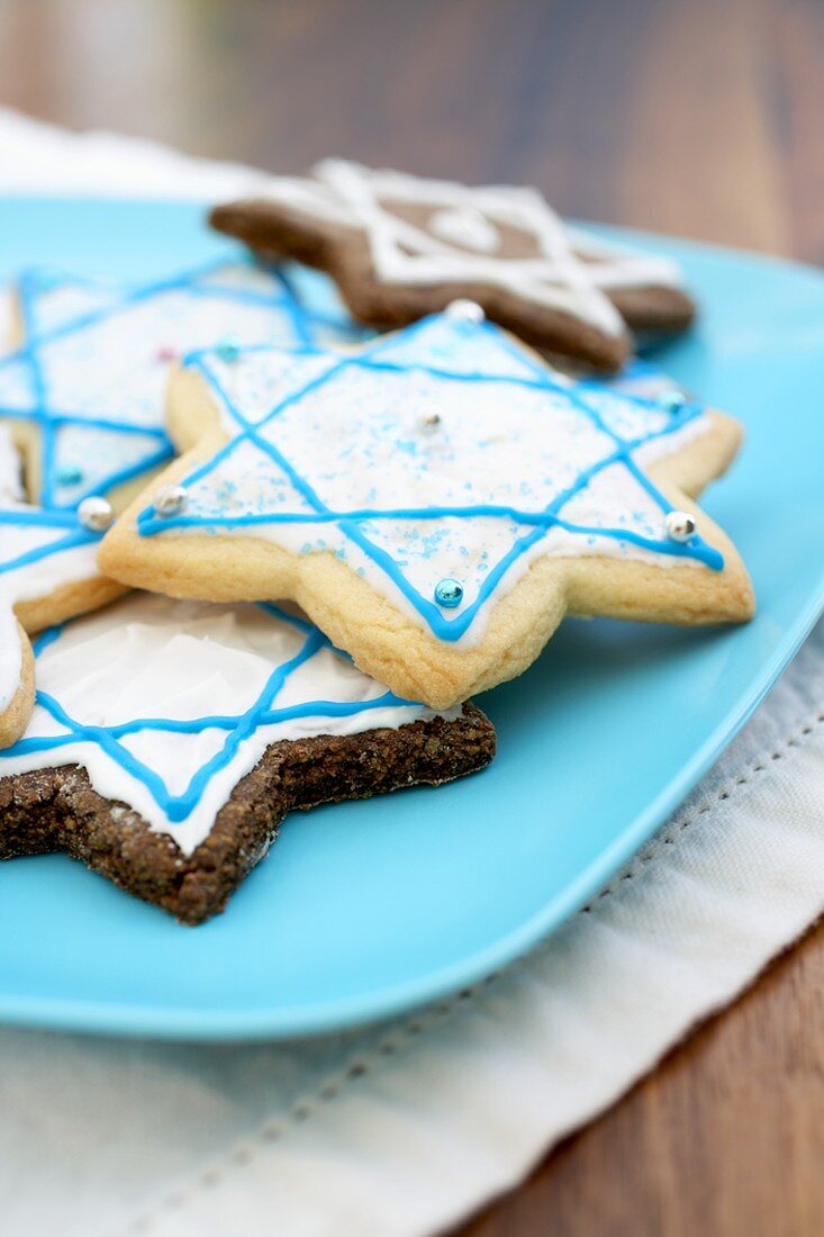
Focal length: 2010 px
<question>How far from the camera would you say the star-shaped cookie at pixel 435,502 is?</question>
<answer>The star-shaped cookie at pixel 435,502 sits about 24.8 centimeters away.</answer>
